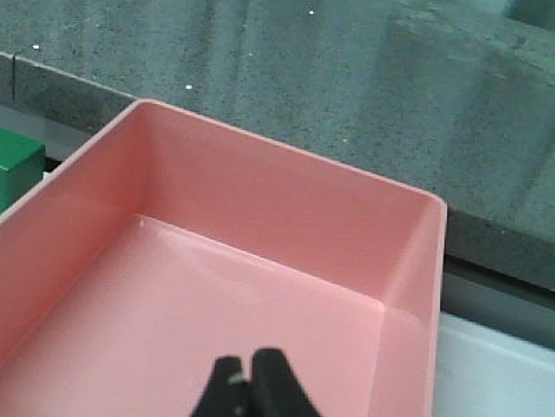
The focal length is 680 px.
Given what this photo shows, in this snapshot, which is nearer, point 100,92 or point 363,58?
point 100,92

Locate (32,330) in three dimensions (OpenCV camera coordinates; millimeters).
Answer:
(-151, 75, 414)

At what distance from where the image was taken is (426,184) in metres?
0.51

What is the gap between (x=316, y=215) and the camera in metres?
0.50

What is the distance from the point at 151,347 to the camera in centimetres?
42.7

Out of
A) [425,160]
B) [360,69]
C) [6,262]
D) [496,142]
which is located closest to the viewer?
[6,262]

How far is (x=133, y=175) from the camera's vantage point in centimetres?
50.7

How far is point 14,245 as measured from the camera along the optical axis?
365mm

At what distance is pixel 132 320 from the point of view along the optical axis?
1.452 feet

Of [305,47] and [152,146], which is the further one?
[305,47]

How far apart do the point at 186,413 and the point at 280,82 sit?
328mm

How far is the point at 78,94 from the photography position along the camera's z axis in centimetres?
52.0

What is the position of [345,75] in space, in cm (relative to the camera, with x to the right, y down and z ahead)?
(6.7, -13.1, 67.2)

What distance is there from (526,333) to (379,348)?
0.14 meters

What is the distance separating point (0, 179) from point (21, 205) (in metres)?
0.14

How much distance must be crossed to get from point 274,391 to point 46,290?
0.35m

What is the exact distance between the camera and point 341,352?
18.38 inches

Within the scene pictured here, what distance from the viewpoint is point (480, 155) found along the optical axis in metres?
0.58

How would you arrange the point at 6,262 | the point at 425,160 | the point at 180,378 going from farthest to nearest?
the point at 425,160, the point at 180,378, the point at 6,262

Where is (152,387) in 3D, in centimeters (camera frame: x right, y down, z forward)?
(-7.4, 10.7, 40.1)

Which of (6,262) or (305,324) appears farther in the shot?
(305,324)

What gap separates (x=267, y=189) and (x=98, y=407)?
0.20 metres

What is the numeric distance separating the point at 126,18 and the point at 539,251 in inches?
16.86
